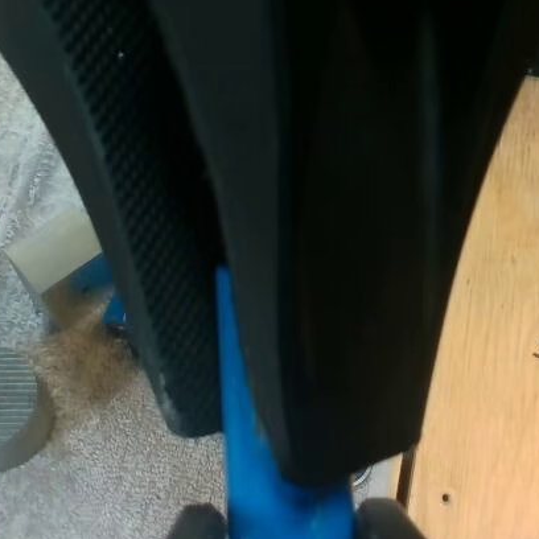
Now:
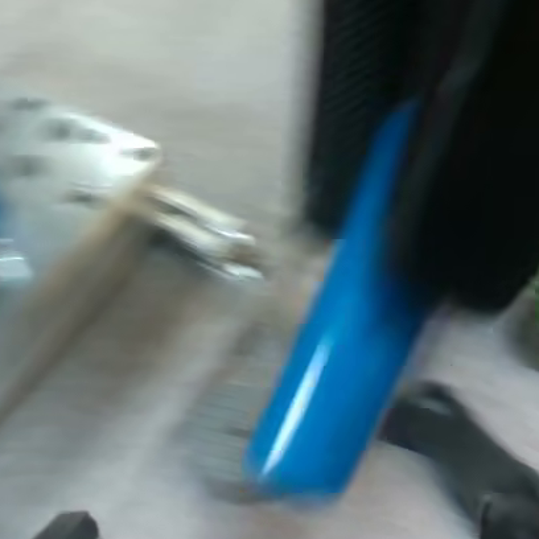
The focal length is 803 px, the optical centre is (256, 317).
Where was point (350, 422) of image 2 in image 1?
moved
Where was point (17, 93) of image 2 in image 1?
out of view
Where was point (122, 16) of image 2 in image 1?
out of view
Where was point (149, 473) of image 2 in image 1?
out of view
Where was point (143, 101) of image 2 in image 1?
out of view
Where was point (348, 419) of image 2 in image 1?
moved
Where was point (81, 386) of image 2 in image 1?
out of view
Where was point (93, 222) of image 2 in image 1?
out of view
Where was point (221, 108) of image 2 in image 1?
out of view
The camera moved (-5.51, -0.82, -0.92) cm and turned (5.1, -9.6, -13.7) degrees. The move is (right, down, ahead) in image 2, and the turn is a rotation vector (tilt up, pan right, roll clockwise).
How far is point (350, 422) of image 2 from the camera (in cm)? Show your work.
Match in image 1: it moved, so can't triangulate
Estimated depth ≈ 12.4 cm
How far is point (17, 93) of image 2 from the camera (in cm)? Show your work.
Match in image 1: out of view, so can't triangulate
Estimated depth ≈ 44.1 cm
